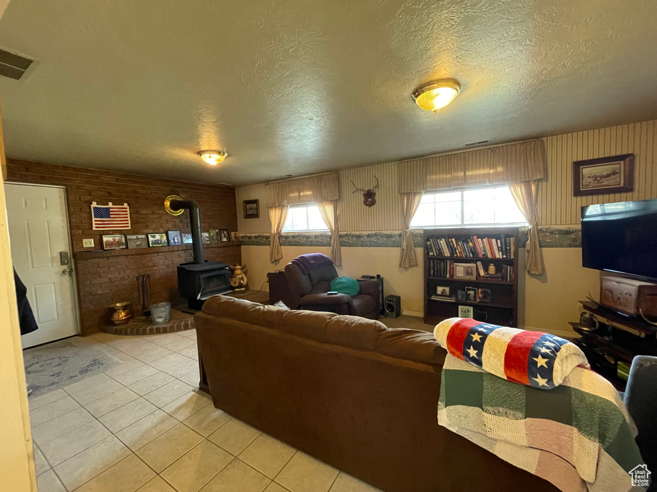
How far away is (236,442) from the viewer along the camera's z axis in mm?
1757

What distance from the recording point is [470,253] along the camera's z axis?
340cm

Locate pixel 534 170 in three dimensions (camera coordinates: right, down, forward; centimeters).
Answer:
(237, -87, 305)

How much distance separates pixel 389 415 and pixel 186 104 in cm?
239

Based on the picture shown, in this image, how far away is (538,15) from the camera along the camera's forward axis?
1245 millimetres

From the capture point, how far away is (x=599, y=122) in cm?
257

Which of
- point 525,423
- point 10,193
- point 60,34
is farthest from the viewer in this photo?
point 10,193

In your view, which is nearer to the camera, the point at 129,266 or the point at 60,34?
the point at 60,34

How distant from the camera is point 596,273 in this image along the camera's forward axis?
290cm

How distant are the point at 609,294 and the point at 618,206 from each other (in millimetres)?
766

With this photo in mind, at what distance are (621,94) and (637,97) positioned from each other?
0.19m

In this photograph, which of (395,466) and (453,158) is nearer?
(395,466)

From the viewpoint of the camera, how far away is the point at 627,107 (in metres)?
2.24

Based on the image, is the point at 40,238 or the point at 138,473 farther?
the point at 40,238

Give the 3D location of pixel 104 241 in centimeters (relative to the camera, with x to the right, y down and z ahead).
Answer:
(-325, -7, 387)

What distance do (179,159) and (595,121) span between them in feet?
15.1

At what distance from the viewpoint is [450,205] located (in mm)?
3709

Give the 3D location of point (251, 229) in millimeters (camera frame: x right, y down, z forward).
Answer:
(-1691, -372, 5809)

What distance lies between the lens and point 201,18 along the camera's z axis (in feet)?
3.95

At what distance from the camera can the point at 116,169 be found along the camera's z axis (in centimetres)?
388

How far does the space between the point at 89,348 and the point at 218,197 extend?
331 centimetres

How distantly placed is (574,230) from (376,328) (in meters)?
3.06

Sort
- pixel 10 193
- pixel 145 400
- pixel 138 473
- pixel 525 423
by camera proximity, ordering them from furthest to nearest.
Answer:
1. pixel 10 193
2. pixel 145 400
3. pixel 138 473
4. pixel 525 423
